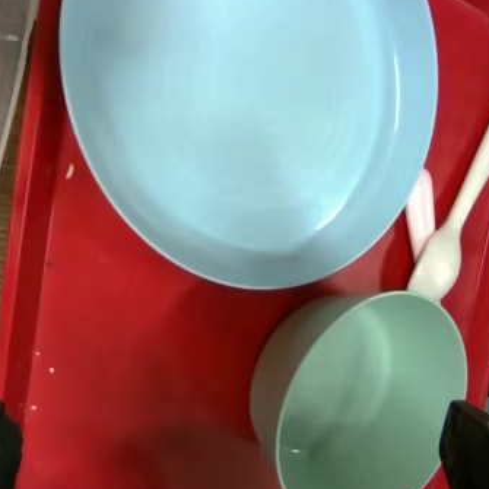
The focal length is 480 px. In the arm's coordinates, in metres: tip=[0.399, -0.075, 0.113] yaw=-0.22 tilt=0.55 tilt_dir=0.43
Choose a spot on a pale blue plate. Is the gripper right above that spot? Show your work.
Pale blue plate: at (251, 98)
Spot straight below the gripper: (106, 301)
Offset right in the picture ≈ 0.068 m
Offset up in the picture ≈ 0.090 m
Picture right, in the arm's axes = (cos(yaw), sin(yaw)) = (cos(-0.22), sin(-0.22)) = (0.976, -0.218)
Picture up, in the arm's axes = (-sin(yaw), cos(yaw)) = (0.218, 0.976)
Move = offset right × picture right + offset up × picture up = 0.068 × (0.976, -0.218) + 0.090 × (0.218, 0.976) = (0.086, 0.073) m
Goal = tip + move = (0.399, -0.075) + (0.086, 0.073) = (0.485, -0.002) m
Distance to move = √(0.086² + 0.073²) = 0.113 m
Lined up (within 0.02 m)? 0.113 ≥ 0.02, so no
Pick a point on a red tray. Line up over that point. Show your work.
Red tray: at (132, 339)
Spot straight below the gripper: (106, 301)
Offset right in the picture ≈ 0.011 m
Offset up in the picture ≈ -0.018 m
Picture right, in the arm's axes = (cos(yaw), sin(yaw)) = (cos(-0.22), sin(-0.22)) = (0.976, -0.218)
Picture up, in the arm's axes = (-sin(yaw), cos(yaw)) = (0.218, 0.976)
Move = offset right × picture right + offset up × picture up = 0.011 × (0.976, -0.218) + (-0.018) × (0.218, 0.976) = (0.007, -0.020) m
Goal = tip + move = (0.399, -0.075) + (0.007, -0.020) = (0.406, -0.095) m
Distance to move = √(0.007² + (-0.020)²) = 0.021 m
Lined up before moving (within 0.02 m)? 0.021 ≥ 0.02, so no
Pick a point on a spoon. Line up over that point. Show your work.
Spoon: at (437, 270)
Spot straight below the gripper: (106, 301)
Offset right in the picture ≈ 0.186 m
Offset up in the picture ≈ 0.004 m
Picture right, in the arm's axes = (cos(yaw), sin(yaw)) = (cos(-0.22), sin(-0.22)) = (0.976, -0.218)
Picture up, in the arm's axes = (-sin(yaw), cos(yaw)) = (0.218, 0.976)
Move = offset right × picture right + offset up × picture up = 0.186 × (0.976, -0.218) + 0.004 × (0.218, 0.976) = (0.182, -0.037) m
Goal = tip + move = (0.399, -0.075) + (0.182, -0.037) = (0.581, -0.112) m
Distance to move = √(0.182² + (-0.037)²) = 0.186 m
Lined up before moving (within 0.02 m)? 0.186 ≥ 0.02, so no
